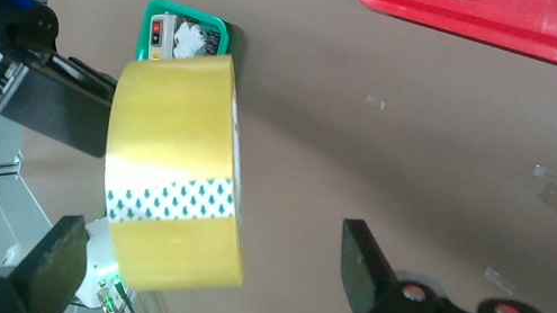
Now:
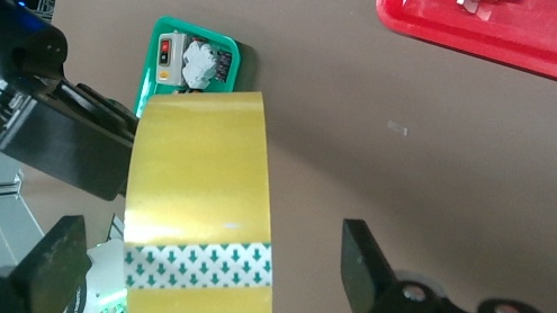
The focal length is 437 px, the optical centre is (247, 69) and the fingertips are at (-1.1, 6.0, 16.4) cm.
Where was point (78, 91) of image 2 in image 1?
[68, 63]
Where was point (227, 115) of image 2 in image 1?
[196, 74]
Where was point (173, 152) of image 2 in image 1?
[144, 108]
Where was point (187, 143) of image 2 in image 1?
[156, 100]
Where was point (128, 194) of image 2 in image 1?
[109, 141]
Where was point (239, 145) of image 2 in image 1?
[205, 99]
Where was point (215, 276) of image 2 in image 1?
[185, 208]
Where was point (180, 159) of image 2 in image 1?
[150, 113]
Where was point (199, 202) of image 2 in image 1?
[170, 146]
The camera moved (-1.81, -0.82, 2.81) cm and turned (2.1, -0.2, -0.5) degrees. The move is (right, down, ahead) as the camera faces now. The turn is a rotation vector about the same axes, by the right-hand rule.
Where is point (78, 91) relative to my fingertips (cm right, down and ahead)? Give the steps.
In image 1: (68, 63)
Lens distortion: small
Corrected for the turn = (68, 63) rotated by (-2.1, 0.2, 0.5) degrees = (70, 77)
Parallax in y = 77 - 91 = -14 px
Pixels from centre = 77 - 69 = 8 px
Depth = (focal length * move down - pixels from centre * move ahead) / parallax = (437 * (-0.82) - 8 * 2.81) / (-14) = (-358.34 - 22.48) / (-14) = -380.82 / (-14) = 27.2 cm
Right of the camera = (x - centre x) * depth / focal length = (78 - 247) * 27.2 / 437 = -10.5 cm
Down from the camera = (y - centre y) * depth / focal length = (91 - 69) * 27.2 / 437 = 1.4 cm
From the fingertips = (right, down, depth) - fingertips = (-10.5, 1.4, 27.2) - (-1.1, 6.0, 16.4) = (-9.4, -4.6, 10.8) cm
Between the fingers? no
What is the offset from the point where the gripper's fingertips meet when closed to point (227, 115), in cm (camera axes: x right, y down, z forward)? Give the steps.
In image 1: (196, 74)
Lens distortion: small
Corrected for the turn = (196, 74) rotated by (-2.1, 0.2, 0.5) degrees = (197, 90)
Parallax in x = 197 - 227 = -30 px
Pixels from centre = 197 - 247 = -50 px
Depth = (focal length * move right - pixels from centre * move ahead) / parallax = (437 * (-1.81) - (-50) * 2.81) / (-30) = (-790.97 - (-140.5)) / (-30) = -650.47 / (-30) = 21.7 cm
Right of the camera = (x - centre x) * depth / focal length = (227 - 247) * 21.7 / 437 = -1.0 cm
Down from the camera = (y - centre y) * depth / focal length = (115 - 69) * 21.7 / 437 = 2.3 cm
From the fingertips = (right, down, depth) - fingertips = (-1.0, 2.3, 21.7) - (-1.1, 6.0, 16.4) = (0.1, -3.7, 5.3) cm
Between the fingers? no
